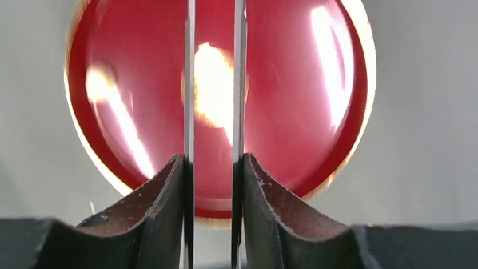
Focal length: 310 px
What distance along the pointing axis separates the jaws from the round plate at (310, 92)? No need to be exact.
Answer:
Close to 6 in.
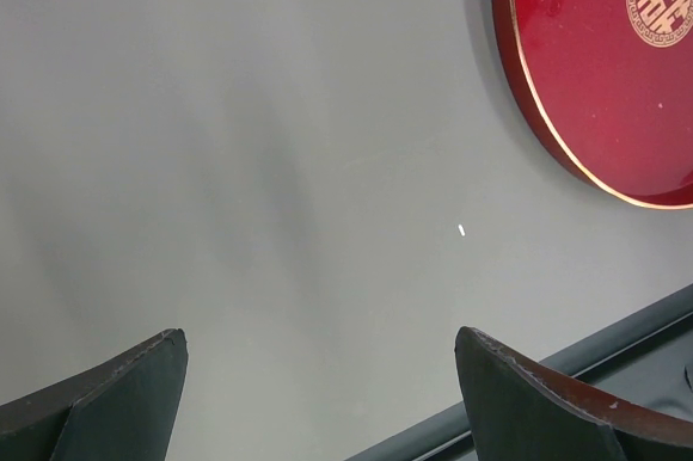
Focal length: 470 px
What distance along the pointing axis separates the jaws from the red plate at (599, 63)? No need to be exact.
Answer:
Close to 10 in.
